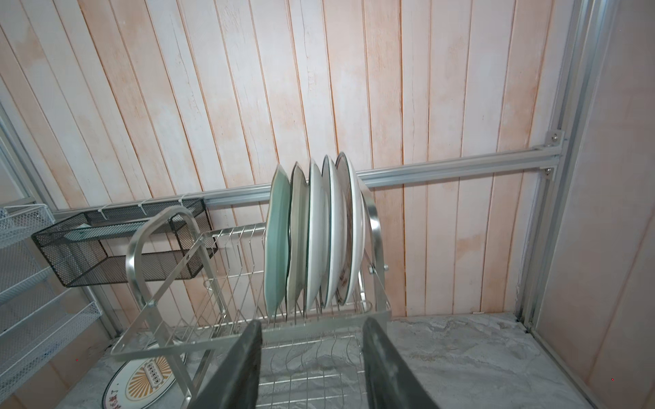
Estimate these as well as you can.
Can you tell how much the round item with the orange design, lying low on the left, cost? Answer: No, I can't tell what it cost from a photo.
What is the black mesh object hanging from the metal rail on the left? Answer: It is a black wire-mesh basket.
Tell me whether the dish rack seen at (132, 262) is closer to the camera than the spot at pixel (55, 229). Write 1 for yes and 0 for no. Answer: 1
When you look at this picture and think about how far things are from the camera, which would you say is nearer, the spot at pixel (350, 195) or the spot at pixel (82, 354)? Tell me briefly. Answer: the spot at pixel (350, 195)
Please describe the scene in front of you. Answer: My two dark gripper fingers point toward a metal rack with several plates standing upright in it. Behind it is a pinkish wood-plank-patterned wall with a metal frame, and a black mesh basket hangs on the left. The surface below has a grey marble-like look, and a round item with an orange design lies on it at the lower left.
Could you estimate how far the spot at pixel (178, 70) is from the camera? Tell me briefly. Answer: Roughly 50.1 cm.
